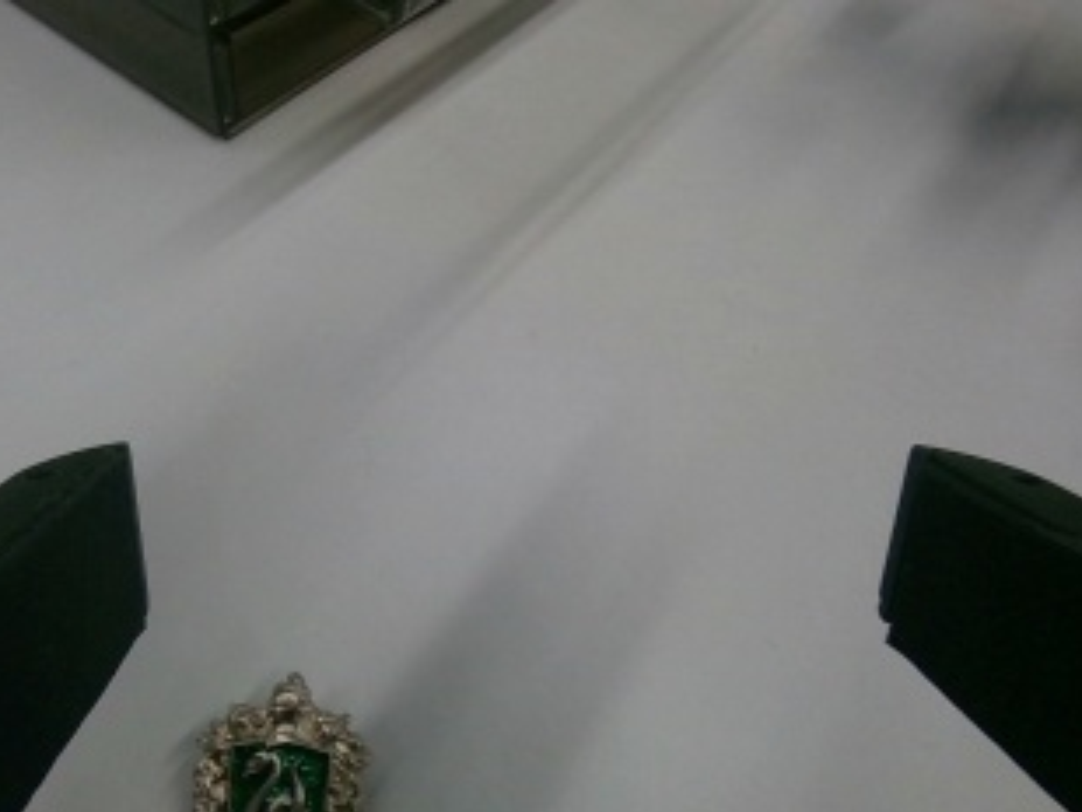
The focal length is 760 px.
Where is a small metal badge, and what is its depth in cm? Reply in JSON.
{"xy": [281, 754], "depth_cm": 15.0}
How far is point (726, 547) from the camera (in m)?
0.20
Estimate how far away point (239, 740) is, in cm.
15.0
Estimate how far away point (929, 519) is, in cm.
8.1
